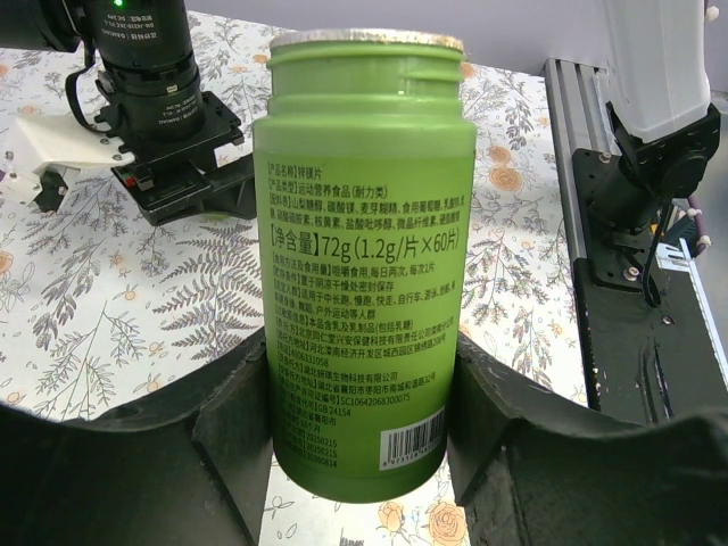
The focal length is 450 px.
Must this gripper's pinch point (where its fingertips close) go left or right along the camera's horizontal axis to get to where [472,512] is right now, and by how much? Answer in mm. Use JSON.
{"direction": "right", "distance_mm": 26}

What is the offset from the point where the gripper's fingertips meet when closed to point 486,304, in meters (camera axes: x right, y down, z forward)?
(0.114, 0.006, 0.264)

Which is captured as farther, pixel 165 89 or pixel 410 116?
pixel 165 89

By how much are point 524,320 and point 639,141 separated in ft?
0.591

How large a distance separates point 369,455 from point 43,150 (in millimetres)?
295

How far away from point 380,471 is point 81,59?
0.657 metres

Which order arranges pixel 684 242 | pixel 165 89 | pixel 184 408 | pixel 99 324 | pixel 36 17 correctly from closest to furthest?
1. pixel 184 408
2. pixel 36 17
3. pixel 165 89
4. pixel 99 324
5. pixel 684 242

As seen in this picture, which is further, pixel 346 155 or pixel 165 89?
pixel 165 89

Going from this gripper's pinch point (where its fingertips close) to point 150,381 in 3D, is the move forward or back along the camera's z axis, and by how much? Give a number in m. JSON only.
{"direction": "forward", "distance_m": 0.191}

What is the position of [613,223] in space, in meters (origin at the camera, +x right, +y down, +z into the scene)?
(0.261, -0.056, 0.463)

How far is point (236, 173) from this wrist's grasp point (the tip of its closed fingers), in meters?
0.238

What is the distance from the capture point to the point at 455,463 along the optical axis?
0.119 m

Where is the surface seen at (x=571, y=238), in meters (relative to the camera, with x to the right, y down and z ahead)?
(0.220, -0.042, 0.472)

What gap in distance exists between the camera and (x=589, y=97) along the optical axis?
2.046 ft

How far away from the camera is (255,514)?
4.33 inches

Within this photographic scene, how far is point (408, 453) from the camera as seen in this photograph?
0.343 feet

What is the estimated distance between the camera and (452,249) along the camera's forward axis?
9.4cm

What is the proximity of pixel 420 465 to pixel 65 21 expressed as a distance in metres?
0.310

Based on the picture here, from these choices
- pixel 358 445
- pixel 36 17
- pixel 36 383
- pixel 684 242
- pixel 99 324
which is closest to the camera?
pixel 358 445

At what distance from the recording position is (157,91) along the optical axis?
0.934ft

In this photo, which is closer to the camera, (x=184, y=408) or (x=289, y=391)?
(x=184, y=408)

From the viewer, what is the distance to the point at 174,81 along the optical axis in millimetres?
286

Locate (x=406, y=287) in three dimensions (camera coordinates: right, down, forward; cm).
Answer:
(0.8, 0.2, 8.9)

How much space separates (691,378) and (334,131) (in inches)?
17.38

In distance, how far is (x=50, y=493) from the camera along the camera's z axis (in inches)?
1.72

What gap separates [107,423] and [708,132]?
452 millimetres

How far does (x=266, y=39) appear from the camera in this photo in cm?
61.8
